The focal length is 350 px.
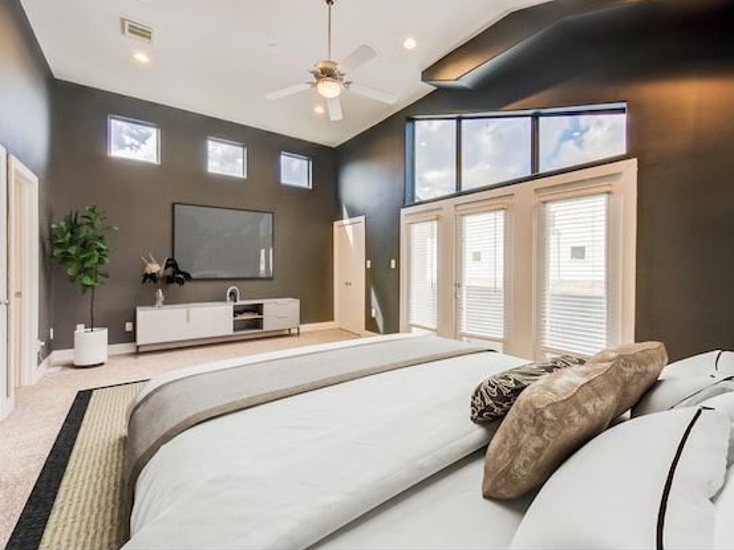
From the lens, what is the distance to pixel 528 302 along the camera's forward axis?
3.37 m

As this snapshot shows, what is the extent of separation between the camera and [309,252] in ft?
20.1

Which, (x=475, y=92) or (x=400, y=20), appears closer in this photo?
(x=400, y=20)

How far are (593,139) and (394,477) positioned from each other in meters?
3.34

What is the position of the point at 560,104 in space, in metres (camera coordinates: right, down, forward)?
(1.78, -1.58, 3.08)

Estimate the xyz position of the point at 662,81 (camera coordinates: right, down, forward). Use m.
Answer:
(2.20, -1.44, 2.45)

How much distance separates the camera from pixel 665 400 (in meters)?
0.95

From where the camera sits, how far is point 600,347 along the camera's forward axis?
290 centimetres

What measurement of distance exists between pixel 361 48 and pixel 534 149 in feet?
6.42

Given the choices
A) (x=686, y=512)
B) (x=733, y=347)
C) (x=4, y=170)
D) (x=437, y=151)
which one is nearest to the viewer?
(x=686, y=512)

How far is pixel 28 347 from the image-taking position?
131 inches

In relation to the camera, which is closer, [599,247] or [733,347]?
[733,347]

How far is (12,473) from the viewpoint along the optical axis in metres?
1.92

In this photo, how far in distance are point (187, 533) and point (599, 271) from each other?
3.24m

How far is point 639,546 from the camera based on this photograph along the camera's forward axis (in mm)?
477

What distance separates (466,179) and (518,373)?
3.46 m

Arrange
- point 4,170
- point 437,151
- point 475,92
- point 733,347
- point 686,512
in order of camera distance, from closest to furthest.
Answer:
point 686,512 → point 733,347 → point 4,170 → point 475,92 → point 437,151

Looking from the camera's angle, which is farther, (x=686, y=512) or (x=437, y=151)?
(x=437, y=151)

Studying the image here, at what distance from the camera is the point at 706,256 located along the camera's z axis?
2296 mm

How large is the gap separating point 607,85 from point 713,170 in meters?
1.06

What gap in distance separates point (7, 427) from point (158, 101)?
4.08m

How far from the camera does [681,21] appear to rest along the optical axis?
2.31 m

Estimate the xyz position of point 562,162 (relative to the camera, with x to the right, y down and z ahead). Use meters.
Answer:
(1.85, -1.07, 3.18)
